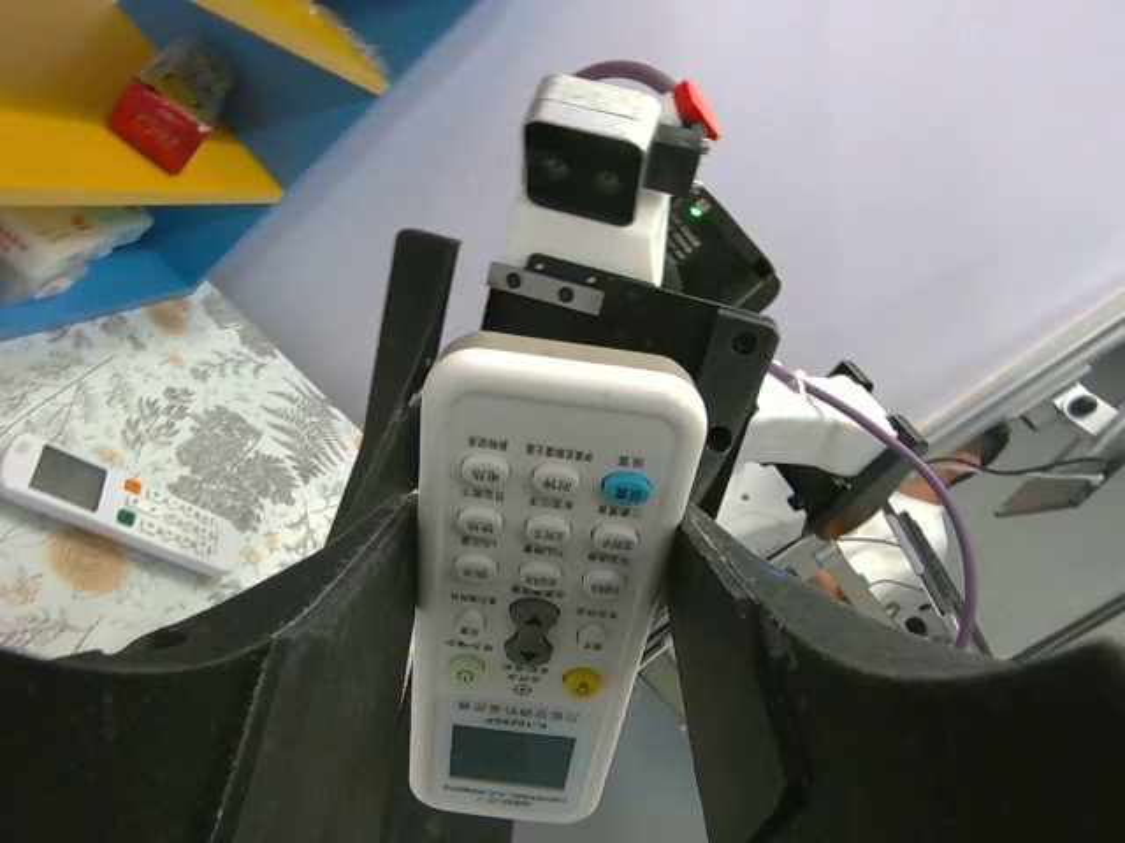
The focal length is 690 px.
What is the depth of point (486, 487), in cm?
12.2
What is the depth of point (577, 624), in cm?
13.8
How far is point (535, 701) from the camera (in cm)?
14.9
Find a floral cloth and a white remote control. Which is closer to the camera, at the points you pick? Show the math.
Floral cloth: pixel (173, 394), depth: about 54.7 cm
White remote control: pixel (559, 446), depth: about 11.9 cm
Compare the depths: 11.9 < 54.7
Closer: white remote control
